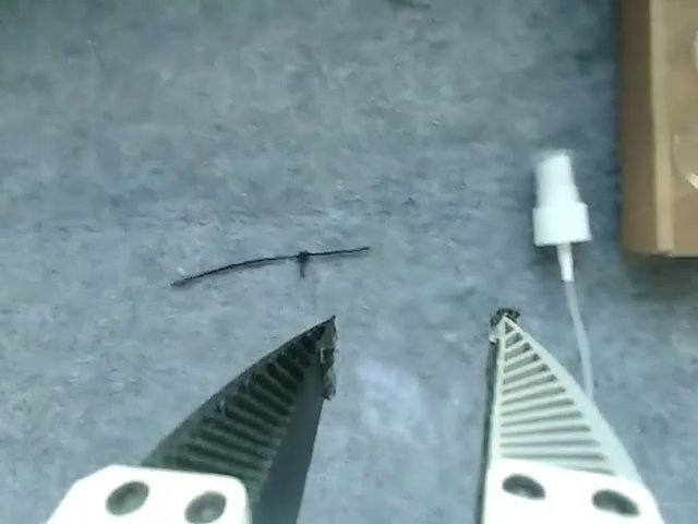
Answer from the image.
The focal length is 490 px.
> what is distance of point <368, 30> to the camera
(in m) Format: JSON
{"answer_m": 0.240}
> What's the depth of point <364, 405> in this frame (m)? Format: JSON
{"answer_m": 0.251}
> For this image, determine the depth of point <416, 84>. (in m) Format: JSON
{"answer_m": 0.237}
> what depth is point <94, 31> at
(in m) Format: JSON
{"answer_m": 0.270}
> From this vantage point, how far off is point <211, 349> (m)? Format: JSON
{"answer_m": 0.266}
